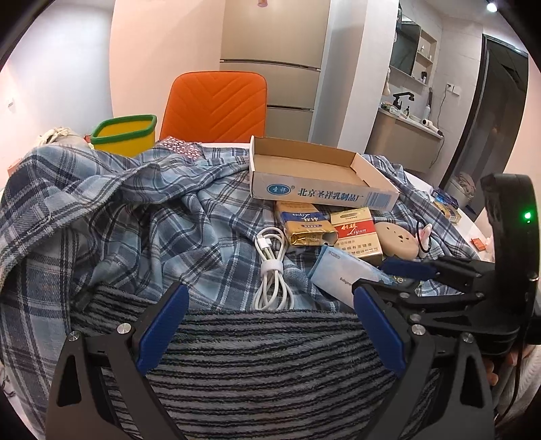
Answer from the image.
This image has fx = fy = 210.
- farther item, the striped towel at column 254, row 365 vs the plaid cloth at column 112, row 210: plaid cloth
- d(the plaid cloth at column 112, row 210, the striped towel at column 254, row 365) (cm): 21.4
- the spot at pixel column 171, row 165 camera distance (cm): 29.3
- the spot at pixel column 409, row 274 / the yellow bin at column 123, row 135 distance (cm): 46.5
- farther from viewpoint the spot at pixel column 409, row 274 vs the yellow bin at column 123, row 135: yellow bin at column 123, row 135
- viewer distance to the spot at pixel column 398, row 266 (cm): 17.9
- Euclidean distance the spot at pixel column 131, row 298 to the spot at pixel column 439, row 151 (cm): 218.8
